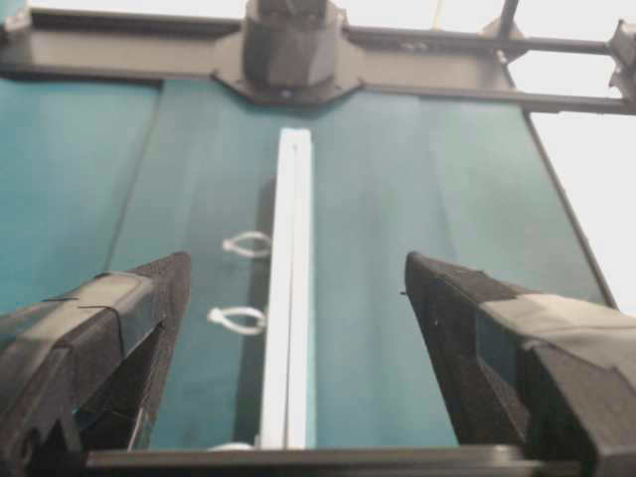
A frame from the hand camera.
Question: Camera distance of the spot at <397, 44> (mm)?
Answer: 924 mm.

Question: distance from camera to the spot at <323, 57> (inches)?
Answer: 30.2 in.

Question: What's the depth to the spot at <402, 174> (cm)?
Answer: 70.3 cm.

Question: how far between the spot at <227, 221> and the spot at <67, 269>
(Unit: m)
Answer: 0.154 m.

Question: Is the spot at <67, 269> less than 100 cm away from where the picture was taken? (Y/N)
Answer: Y.

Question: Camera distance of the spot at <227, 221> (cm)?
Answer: 62.0 cm.

